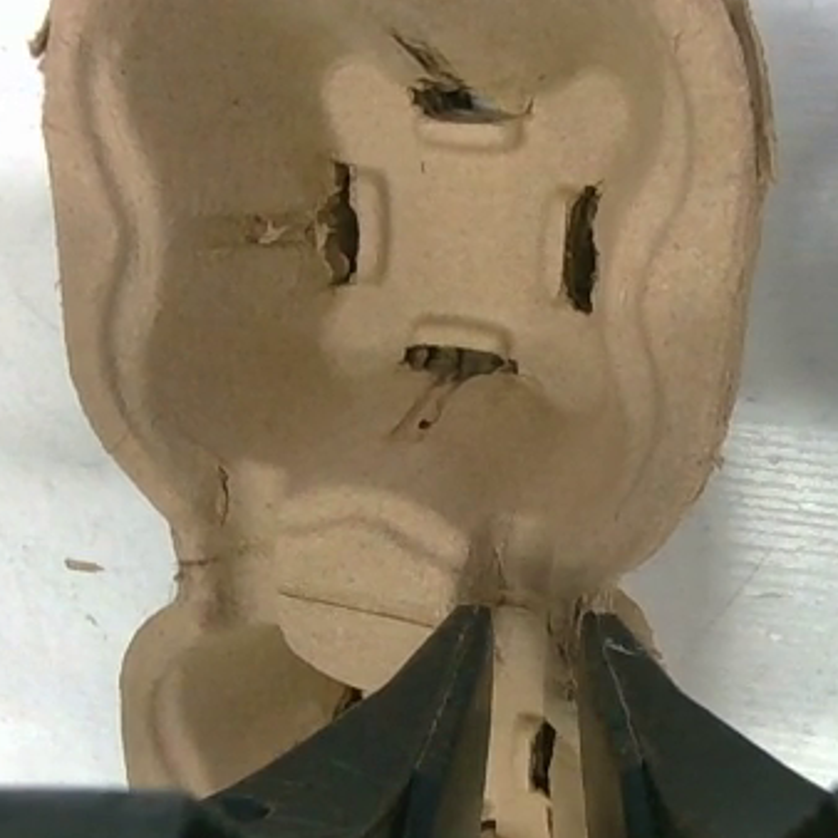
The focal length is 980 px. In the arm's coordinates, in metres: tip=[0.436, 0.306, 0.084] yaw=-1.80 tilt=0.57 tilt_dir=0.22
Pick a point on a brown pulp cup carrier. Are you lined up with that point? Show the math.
Brown pulp cup carrier: at (410, 182)
Spot straight below the gripper: (539, 617)
Gap right in the image ≈ -0.036 m
Gap up in the image ≈ 0.062 m
Image right, in the arm's axes = (cos(yaw), sin(yaw)) = (cos(-1.80), sin(-1.80)) = (-0.227, -0.974)
Image up, in the arm's axes = (-sin(yaw), cos(yaw)) = (0.974, -0.227)
Move = gap right × image right + gap up × image up = -0.036 × (-0.227, -0.974) + 0.062 × (0.974, -0.227) = (0.069, 0.021) m
New position = tip + move = (0.436, 0.306) + (0.069, 0.021) = (0.505, 0.327) m
Distance to move = √(0.069² + 0.021²) = 0.072 m
Lined up (within 0.02 m)? 0.072 ≥ 0.02, so no
